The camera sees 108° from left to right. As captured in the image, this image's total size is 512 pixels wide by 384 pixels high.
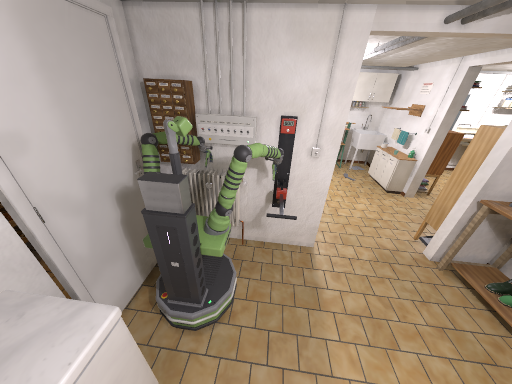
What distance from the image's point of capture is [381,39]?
6.381ft

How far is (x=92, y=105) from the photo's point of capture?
3.633 feet

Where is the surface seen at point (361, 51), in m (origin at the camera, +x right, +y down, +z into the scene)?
(0.741, -0.987, 1.306)

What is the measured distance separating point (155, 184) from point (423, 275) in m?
2.62

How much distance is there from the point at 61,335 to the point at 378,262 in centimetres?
249.7

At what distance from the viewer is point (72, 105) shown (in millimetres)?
1000

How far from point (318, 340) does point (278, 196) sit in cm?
113.3

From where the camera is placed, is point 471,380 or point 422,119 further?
point 422,119

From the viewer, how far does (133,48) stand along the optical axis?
1458 millimetres

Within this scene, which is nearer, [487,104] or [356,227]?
[356,227]

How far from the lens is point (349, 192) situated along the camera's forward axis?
3484mm

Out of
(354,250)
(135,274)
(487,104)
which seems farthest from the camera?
(487,104)

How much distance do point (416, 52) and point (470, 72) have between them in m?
0.78

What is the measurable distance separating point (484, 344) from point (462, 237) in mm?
852

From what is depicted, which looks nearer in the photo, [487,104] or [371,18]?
[371,18]

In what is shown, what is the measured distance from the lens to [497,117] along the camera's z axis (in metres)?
4.12

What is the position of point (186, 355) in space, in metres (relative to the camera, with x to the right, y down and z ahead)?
(-0.480, 1.128, 1.283)

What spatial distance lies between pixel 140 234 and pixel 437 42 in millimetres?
3524

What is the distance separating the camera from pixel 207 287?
4.748 ft

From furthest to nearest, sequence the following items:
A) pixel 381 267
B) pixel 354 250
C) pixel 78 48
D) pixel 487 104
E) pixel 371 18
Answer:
1. pixel 487 104
2. pixel 354 250
3. pixel 381 267
4. pixel 371 18
5. pixel 78 48

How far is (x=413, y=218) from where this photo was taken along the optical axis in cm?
283.3

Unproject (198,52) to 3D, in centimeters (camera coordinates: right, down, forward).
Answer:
(-43.9, -106.6, 142.1)

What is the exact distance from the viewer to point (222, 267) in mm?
1613
